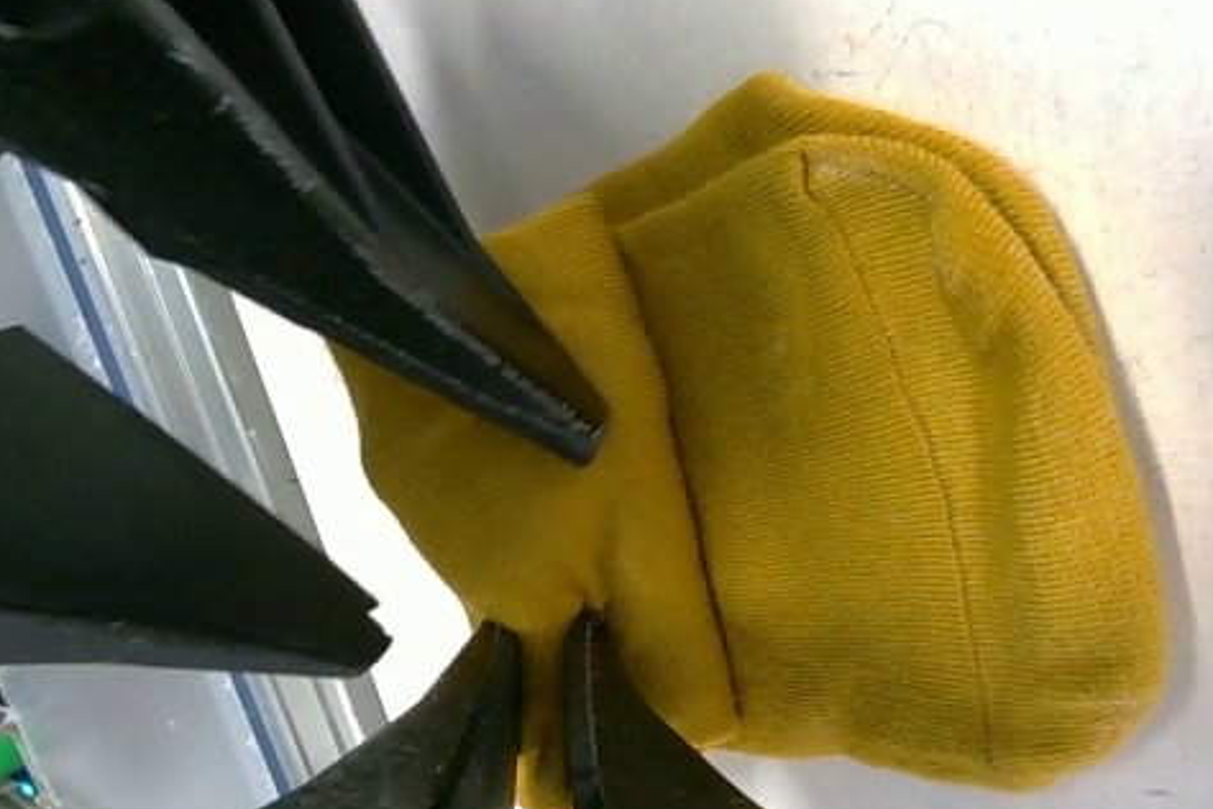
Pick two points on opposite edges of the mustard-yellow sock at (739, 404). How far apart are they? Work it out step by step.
Physical size ≈ 8.7 cm
Opposite edges: (628, 164), (911, 775)
Size in pixels = √((911 − 628)² + (775 − 164)²) = 673 px
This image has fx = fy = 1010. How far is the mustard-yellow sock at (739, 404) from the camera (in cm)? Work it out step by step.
Distance = focal length × physical size / size in pixels = 1010 × 8.7 / 673 = 13.1 cm
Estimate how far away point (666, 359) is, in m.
0.135
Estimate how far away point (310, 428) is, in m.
0.226
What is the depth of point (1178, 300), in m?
0.095
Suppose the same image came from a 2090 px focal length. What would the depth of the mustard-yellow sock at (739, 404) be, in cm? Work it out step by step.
Distance = focal length × physical size / size in pixels = 2090 × 8.7 / 673 = 27.0 cm
